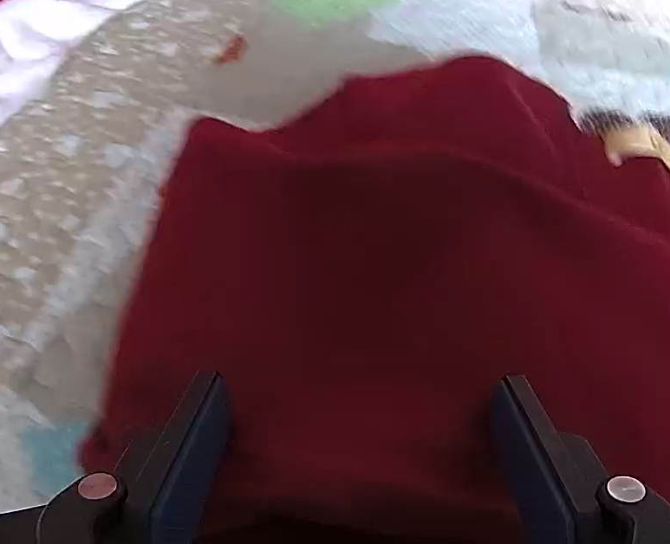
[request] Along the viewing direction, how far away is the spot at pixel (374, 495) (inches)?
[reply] about 4.6 in
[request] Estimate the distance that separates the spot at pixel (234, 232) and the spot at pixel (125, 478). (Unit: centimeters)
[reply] about 9.2 cm
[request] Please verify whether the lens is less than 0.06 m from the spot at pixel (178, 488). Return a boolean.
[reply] false
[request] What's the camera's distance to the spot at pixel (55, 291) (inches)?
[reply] about 6.6 in
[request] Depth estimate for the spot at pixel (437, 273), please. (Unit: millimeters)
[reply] about 152 mm
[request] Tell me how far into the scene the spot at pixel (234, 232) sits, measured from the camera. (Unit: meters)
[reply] about 0.160 m
